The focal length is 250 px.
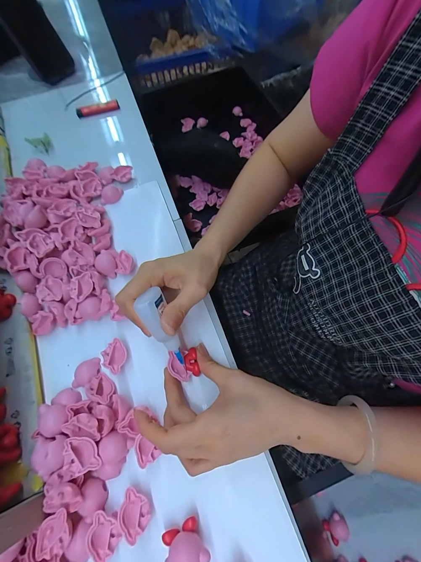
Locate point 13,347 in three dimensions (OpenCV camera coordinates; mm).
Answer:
(-231, 78, 294)

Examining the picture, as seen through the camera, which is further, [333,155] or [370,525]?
[370,525]

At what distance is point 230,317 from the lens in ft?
1.345

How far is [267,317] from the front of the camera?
15.65 inches

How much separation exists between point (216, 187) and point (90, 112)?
29.4 cm

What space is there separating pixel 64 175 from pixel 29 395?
1.040ft

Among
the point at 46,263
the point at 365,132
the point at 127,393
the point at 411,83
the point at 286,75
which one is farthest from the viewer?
the point at 286,75

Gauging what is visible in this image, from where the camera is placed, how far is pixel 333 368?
0.322 m

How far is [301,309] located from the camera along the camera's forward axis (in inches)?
11.59

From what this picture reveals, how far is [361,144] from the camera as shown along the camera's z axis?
0.723 feet

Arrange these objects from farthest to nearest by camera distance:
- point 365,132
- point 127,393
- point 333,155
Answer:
point 127,393, point 333,155, point 365,132

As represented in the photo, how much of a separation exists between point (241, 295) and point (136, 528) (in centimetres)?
31.0

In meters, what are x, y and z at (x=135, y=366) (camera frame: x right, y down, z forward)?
(-0.087, 0.099, 0.291)

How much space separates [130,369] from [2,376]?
0.141 meters

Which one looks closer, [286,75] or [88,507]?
[88,507]

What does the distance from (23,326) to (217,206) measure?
17.73 inches

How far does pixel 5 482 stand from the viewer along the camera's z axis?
236 mm

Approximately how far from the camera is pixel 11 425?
0.257 meters

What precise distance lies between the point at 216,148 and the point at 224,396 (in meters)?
0.522

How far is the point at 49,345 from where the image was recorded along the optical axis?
30.3 cm

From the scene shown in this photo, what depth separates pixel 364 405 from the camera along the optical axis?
0.256 meters

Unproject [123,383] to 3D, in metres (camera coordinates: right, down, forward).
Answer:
(-0.098, 0.116, 0.282)

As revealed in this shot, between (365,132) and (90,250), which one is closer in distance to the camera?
(365,132)
